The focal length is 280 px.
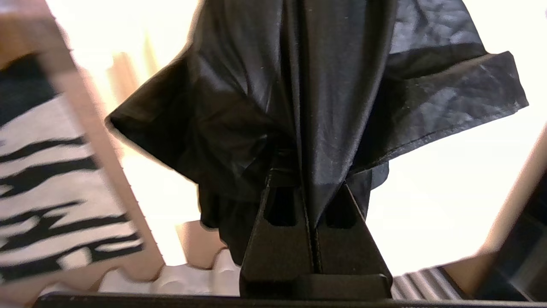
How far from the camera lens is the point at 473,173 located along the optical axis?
37.1 centimetres

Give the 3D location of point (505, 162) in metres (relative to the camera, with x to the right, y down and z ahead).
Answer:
(0.309, 0.010, 0.371)

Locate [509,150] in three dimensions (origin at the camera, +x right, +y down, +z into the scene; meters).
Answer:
(0.304, -0.007, 0.359)

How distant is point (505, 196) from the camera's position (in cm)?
41.7

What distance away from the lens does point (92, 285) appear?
0.805 m

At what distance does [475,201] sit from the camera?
0.411m

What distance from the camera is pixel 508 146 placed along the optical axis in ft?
1.165

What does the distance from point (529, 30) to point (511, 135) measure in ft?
0.423

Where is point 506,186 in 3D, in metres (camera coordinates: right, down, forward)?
(0.336, 0.045, 0.402)

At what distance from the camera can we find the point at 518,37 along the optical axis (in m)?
0.275

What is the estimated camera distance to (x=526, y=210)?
458mm

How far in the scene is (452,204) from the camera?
1.325 ft

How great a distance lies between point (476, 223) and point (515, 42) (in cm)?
29.4

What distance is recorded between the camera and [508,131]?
33.8 centimetres
